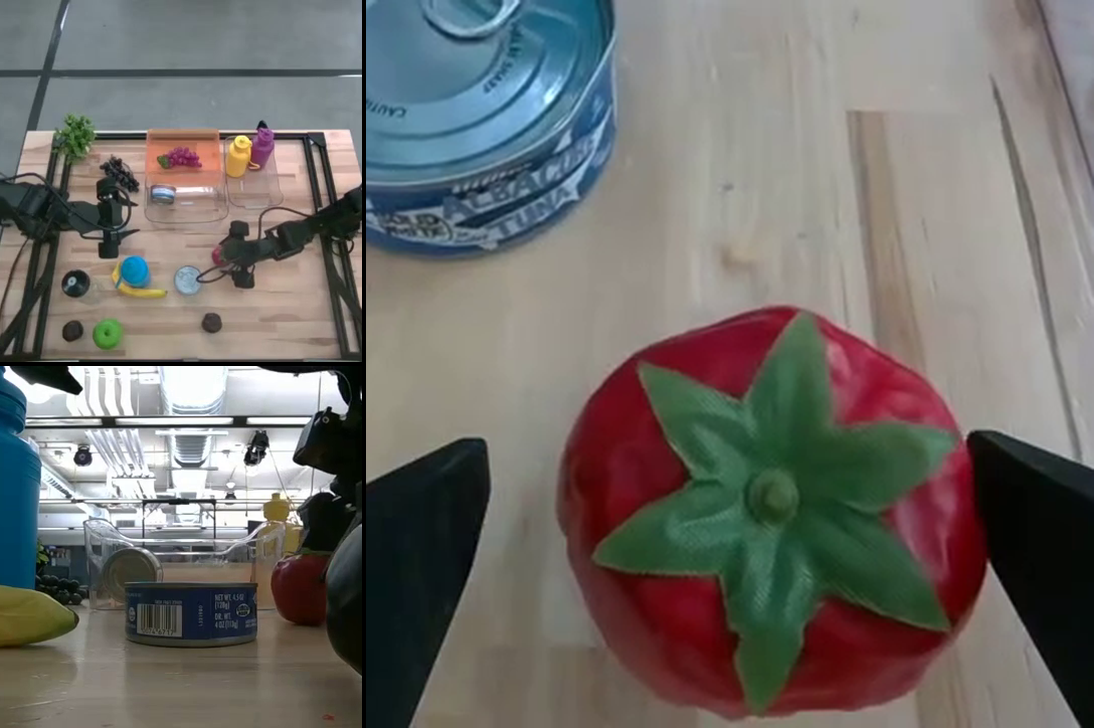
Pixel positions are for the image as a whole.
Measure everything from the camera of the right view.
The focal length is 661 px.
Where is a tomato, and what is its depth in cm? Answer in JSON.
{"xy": [769, 512], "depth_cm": 8.1}
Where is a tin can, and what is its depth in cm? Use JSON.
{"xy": [417, 112], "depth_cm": 13.9}
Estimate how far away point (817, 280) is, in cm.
16.1
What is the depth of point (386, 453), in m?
0.142
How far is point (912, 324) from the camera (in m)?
0.158
